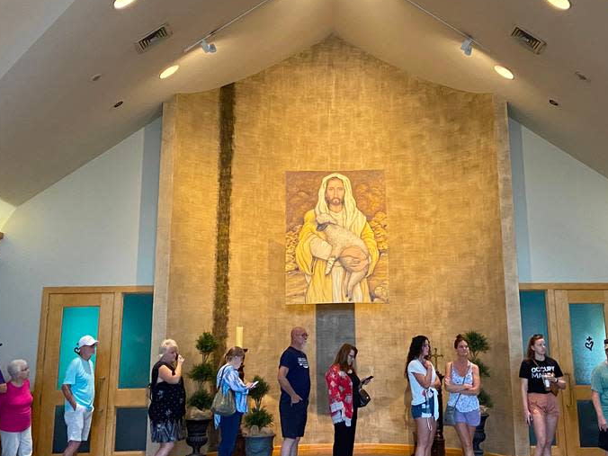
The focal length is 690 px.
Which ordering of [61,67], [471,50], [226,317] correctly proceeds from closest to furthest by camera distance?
[61,67]
[471,50]
[226,317]

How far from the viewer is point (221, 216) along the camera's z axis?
874cm

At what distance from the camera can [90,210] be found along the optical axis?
27.2ft

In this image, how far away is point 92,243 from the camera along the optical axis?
27.0ft

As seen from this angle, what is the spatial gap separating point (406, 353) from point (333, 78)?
3842 millimetres

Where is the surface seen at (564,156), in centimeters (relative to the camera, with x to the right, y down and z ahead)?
(322, -89, 841)

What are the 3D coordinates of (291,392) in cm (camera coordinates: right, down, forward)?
(-11, 151, 645)

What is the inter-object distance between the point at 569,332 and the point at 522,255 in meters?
1.03

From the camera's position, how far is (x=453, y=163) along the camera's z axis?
8.83 meters

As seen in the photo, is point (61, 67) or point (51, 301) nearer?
point (61, 67)

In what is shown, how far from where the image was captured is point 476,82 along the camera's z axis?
8.27m

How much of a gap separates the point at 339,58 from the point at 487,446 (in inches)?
212

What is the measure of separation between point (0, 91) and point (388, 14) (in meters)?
4.41

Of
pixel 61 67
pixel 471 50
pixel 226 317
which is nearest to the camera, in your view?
pixel 61 67

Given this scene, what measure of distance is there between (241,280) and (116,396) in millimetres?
2068

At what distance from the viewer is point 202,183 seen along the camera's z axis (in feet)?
27.9

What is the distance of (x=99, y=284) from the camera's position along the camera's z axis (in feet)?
26.7

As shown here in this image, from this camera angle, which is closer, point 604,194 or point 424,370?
point 424,370

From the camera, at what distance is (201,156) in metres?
8.55

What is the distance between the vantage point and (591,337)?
8055mm

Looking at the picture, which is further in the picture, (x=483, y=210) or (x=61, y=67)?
(x=483, y=210)

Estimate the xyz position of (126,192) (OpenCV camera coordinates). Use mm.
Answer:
(-2128, -425, 8360)

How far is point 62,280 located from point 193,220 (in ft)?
5.40
